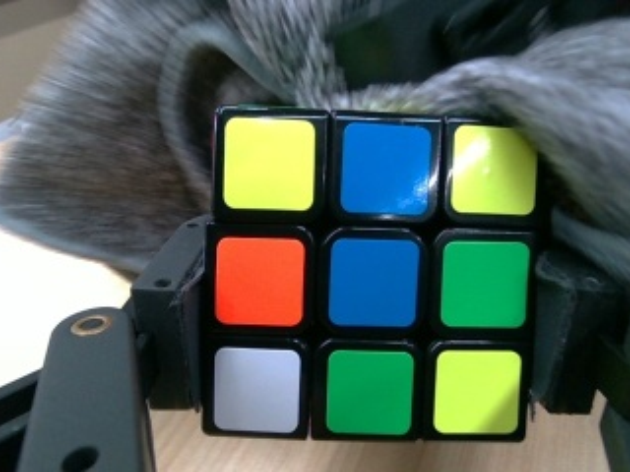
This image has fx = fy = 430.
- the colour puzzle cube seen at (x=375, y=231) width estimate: 6 centimetres
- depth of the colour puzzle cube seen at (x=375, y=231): 8 centimetres
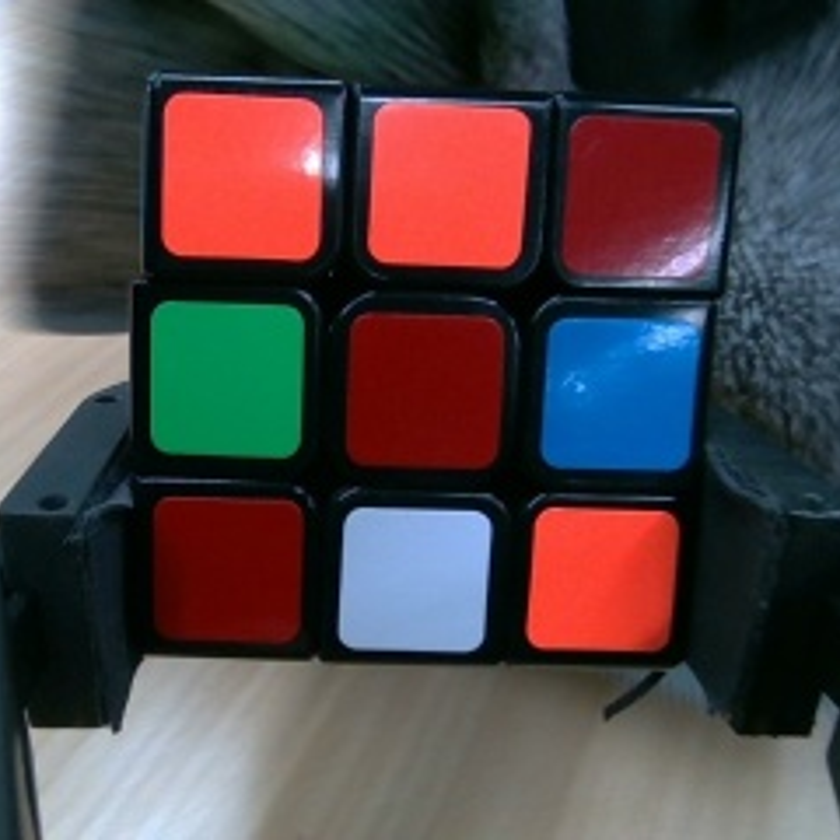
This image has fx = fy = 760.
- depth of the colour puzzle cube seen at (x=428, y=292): 8 centimetres
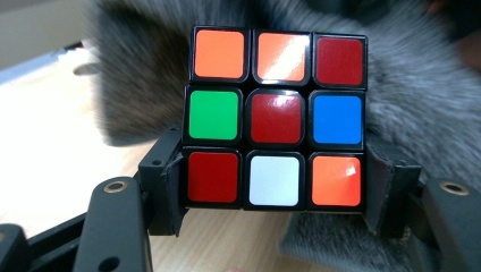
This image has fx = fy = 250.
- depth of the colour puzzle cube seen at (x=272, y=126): 8 centimetres
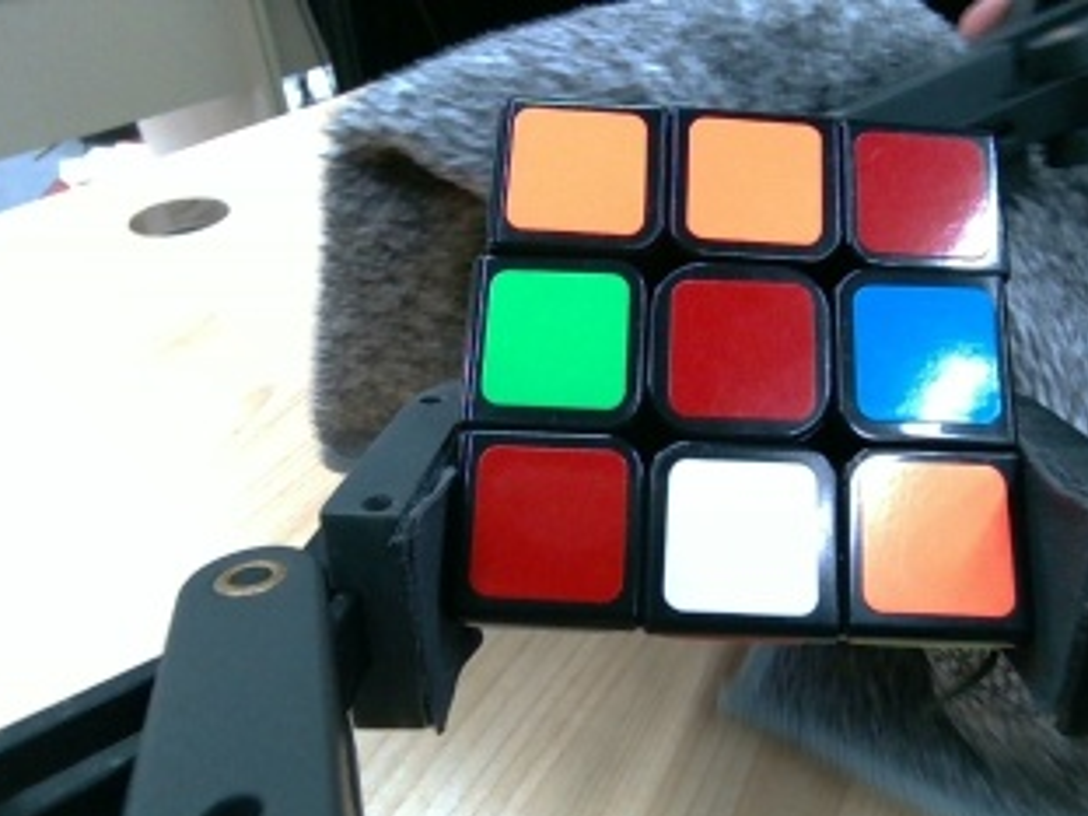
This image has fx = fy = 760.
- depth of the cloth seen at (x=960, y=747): 17 centimetres
